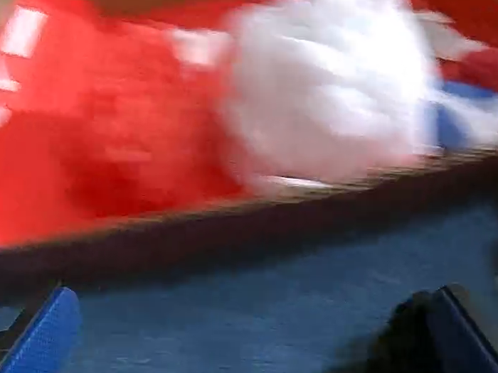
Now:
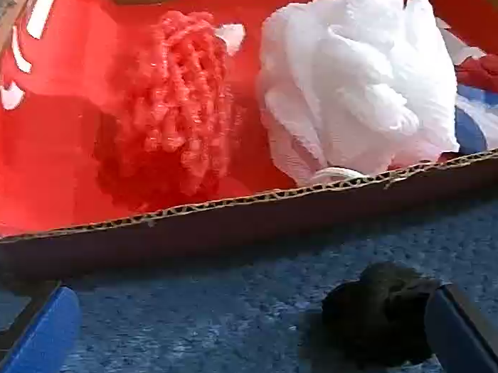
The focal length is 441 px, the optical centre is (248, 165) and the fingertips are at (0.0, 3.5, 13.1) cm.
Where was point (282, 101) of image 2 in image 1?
[245, 108]
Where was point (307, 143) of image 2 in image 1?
[266, 152]
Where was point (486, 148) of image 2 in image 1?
[471, 148]
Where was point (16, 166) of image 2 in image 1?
out of view
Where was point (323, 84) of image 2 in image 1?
[281, 89]
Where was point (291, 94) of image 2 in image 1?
[253, 101]
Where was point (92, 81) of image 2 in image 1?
[71, 95]
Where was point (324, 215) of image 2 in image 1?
[294, 225]
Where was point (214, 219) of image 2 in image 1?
[181, 231]
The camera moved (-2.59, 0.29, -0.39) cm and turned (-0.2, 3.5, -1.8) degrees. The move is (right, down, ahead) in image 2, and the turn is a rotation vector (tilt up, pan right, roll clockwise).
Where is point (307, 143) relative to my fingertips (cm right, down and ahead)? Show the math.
Match in image 1: (266, 152)
Lens distortion: small
Without the rotation = (266, 152) rotated by (0.2, -3.5, 1.8) degrees = (239, 151)
Disparity in x = 239 - 307 = -68 px
Pixels from centre = 239 - 248 = -9 px
Depth = (focal length · move right - pixels from centre · move ahead) / disparity = (441 · (-2.59) - (-9) · (-0.39)) / (-68) = (-1142.19 - 3.51) / (-68) = -1145.7 / (-68) = 16.8 cm
Right of the camera = (x - centre x) · depth / focal length = (307 - 248) · 16.8 / 441 = 2.2 cm
Down from the camera = (y - centre y) · depth / focal length = (143 - 165) · 16.8 / 441 = -0.8 cm
From the fingertips = (right, down, depth) - fingertips = (2.2, -0.8, 16.8) - (0.0, 3.5, 13.1) = (2.2, -4.3, 3.7) cm
Between the fingers? no
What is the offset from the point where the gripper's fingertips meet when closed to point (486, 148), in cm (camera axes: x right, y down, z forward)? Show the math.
Match in image 1: (471, 148)
Lens distortion: too large to triangulate
Depth by eye ≈ 19.4 cm
Right of the camera ≈ 11.7 cm
Down from the camera ≈ -0.8 cm
From the fingertips = (right, down, depth) - fingertips = (11.7, -0.8, 19.4) - (0.0, 3.5, 13.1) = (11.7, -4.3, 6.3) cm
Between the fingers? no
